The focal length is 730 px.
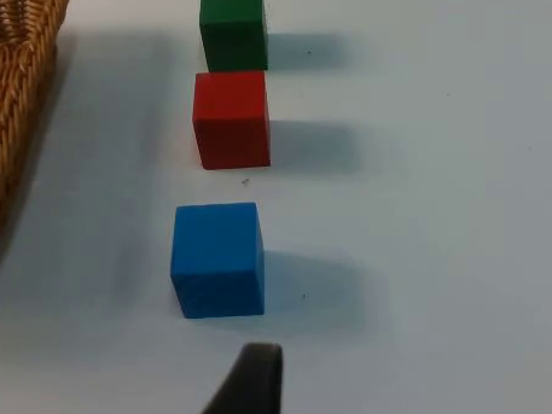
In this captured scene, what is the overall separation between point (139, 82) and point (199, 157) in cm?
10.5

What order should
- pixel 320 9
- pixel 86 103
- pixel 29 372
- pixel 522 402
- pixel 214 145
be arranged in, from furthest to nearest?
pixel 320 9, pixel 86 103, pixel 214 145, pixel 29 372, pixel 522 402

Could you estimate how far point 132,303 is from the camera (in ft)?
1.516

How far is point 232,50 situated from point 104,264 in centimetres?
20.6

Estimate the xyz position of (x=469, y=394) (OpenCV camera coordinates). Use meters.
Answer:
(0.106, 0.103, 0.404)

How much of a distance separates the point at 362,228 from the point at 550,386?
151 millimetres

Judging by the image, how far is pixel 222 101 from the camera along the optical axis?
1.654ft

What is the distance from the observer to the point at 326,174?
0.522 metres

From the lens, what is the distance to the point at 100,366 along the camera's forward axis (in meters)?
0.435

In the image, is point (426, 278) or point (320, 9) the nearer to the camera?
point (426, 278)

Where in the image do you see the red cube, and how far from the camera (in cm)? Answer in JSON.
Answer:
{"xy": [233, 120], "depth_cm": 49.4}

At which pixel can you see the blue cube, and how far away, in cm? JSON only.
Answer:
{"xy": [218, 260], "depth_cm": 41.8}

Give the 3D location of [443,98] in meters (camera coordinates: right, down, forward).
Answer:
(0.130, -0.085, 0.567)

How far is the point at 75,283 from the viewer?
47.6 centimetres

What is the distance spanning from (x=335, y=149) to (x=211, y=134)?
9.4 cm

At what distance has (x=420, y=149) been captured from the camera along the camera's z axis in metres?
0.532

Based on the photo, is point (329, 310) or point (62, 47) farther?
point (62, 47)

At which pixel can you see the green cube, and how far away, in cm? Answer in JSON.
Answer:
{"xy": [233, 24], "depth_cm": 56.7}

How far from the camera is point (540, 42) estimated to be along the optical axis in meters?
0.603

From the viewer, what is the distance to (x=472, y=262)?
462 millimetres
